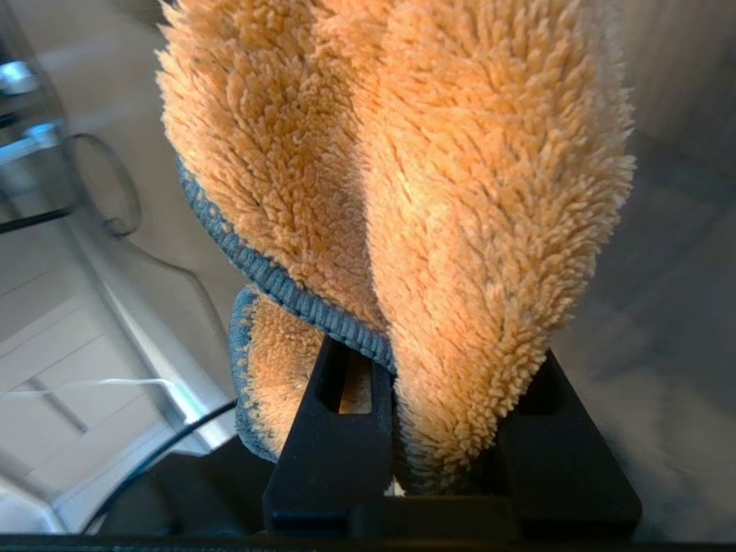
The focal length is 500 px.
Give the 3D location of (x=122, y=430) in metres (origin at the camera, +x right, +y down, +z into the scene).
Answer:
(-1.015, 0.638, 2.050)

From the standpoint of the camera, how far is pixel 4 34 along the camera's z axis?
821mm

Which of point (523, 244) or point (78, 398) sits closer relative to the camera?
point (523, 244)

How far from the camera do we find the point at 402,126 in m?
0.066

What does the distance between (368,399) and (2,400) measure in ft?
6.921

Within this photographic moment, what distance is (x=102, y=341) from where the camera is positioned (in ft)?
6.044

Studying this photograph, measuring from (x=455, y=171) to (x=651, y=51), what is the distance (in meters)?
0.124

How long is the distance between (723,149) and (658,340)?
0.280 ft

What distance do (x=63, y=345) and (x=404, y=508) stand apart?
2040 millimetres

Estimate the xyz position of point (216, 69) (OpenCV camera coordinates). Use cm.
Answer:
(-2.0, -2.8, 6.7)

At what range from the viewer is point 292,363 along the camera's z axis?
0.107m

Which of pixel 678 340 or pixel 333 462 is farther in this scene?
pixel 678 340

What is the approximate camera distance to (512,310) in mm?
68

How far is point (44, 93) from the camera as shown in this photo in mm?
835

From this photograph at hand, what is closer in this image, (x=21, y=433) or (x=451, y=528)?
(x=451, y=528)

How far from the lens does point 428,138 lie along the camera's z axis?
65 millimetres

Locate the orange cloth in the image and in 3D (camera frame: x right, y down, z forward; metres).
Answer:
(443, 191), at (0.010, -0.011, 0.066)

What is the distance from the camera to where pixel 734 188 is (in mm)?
149
